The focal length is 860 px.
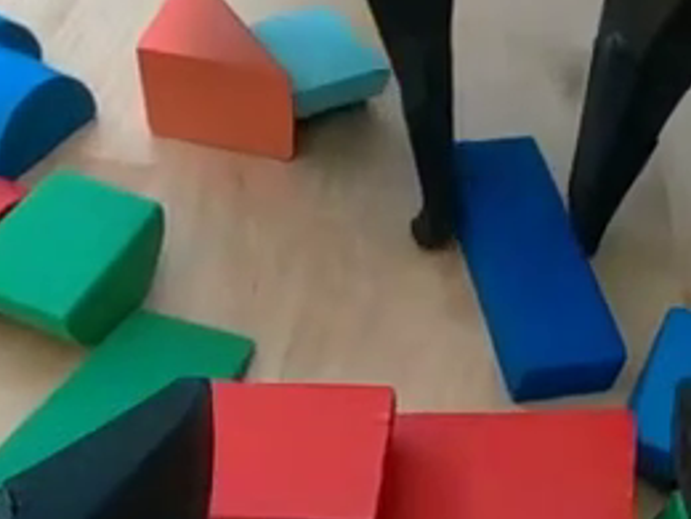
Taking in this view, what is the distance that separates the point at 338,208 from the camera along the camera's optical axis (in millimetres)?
227

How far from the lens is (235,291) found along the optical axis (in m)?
0.21

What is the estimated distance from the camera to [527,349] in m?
0.18

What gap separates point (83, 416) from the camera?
0.536ft

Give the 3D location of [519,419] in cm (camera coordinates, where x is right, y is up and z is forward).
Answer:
(3.3, -3.1, 16.4)

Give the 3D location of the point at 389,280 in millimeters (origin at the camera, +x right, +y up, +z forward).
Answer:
(11, -5, 212)

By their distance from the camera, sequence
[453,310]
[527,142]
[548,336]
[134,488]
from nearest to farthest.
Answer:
[134,488] → [548,336] → [453,310] → [527,142]

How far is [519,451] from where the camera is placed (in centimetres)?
15.9

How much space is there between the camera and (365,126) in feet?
0.82

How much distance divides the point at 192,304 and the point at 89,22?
0.12m

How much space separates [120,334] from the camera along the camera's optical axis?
189 mm

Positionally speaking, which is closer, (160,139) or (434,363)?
(434,363)

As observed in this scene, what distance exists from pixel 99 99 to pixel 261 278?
8.3 cm

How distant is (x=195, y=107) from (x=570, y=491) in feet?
0.46

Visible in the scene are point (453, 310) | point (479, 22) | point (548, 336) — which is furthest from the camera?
point (479, 22)

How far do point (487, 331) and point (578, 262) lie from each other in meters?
0.03

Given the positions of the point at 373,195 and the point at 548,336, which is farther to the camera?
the point at 373,195

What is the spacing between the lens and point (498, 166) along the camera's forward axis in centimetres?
22.1

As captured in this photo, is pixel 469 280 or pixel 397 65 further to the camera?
pixel 469 280

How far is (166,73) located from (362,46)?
0.06 m

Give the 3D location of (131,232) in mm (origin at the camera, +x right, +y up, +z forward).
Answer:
(-47, 6, 190)

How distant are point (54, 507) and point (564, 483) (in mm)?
104

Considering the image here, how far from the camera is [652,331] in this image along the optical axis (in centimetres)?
20.5
